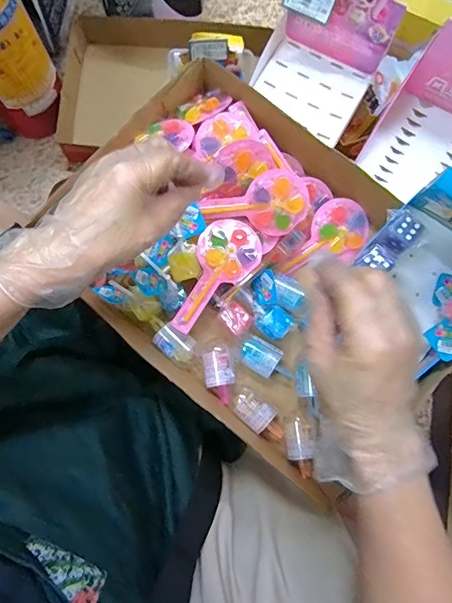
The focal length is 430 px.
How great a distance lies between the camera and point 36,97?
76.7cm

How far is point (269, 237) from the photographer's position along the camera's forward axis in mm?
471

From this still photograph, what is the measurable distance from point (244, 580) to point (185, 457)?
0.402 feet

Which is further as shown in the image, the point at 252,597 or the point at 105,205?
the point at 252,597

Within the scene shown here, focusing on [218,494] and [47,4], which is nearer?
[218,494]

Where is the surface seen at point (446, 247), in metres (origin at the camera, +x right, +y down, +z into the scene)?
(0.228, -0.056, 0.438)

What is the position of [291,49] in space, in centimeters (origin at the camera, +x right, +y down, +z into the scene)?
(9.2, -35.1, 59.4)

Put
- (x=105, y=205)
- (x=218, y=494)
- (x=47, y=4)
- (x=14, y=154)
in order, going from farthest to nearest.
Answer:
(x=14, y=154), (x=47, y=4), (x=218, y=494), (x=105, y=205)

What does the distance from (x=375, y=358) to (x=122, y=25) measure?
35.02 inches

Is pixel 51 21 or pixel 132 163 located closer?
pixel 132 163

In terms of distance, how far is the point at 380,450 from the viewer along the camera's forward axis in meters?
0.282

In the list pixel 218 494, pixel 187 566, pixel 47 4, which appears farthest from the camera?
pixel 47 4

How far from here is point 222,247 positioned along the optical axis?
1.479ft

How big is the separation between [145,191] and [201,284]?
163 millimetres

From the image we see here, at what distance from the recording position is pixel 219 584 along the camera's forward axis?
1.253 feet

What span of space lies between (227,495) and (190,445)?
6.8cm

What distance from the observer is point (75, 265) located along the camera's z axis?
293mm

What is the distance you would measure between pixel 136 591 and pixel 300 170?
0.439 meters

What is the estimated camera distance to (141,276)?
1.456 feet

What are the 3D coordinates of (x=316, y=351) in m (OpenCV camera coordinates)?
(0.063, 0.035, 0.295)

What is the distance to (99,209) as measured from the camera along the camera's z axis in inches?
11.46

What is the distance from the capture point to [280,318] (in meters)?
0.451

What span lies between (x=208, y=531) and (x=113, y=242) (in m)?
0.293
